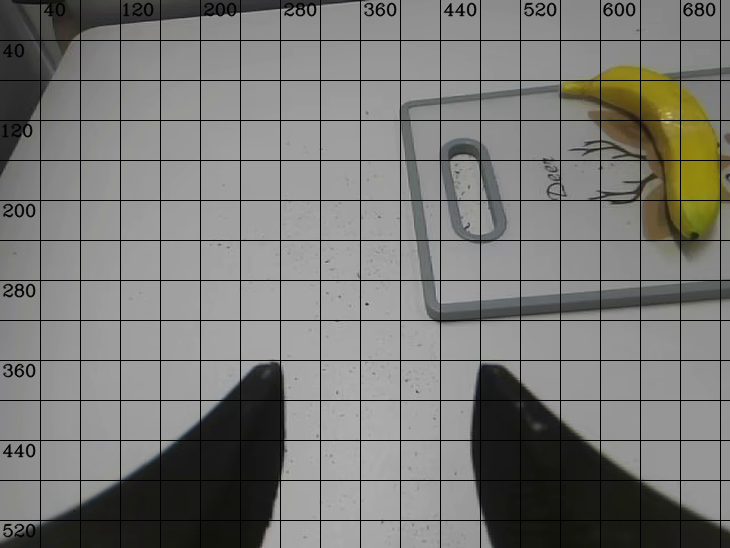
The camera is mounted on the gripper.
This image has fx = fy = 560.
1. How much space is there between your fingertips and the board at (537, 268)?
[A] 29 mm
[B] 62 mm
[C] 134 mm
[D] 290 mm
D
